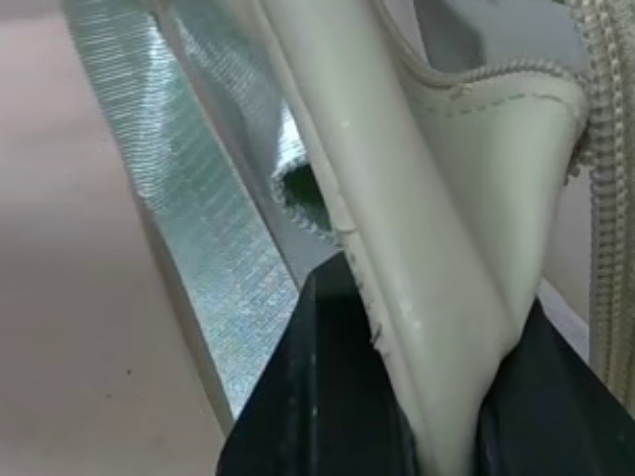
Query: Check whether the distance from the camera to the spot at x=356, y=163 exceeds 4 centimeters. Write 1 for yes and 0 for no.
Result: 1
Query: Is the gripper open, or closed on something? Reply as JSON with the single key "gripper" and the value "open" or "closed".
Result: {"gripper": "closed"}
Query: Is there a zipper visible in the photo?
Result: Yes, zipper teeth can be seen along the edge of the pale material.
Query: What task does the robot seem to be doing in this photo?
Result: It seems to be handling a pale zippered item, perhaps a pouch or bag.
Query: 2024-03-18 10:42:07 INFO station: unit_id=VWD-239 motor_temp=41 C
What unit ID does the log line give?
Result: VWD-239
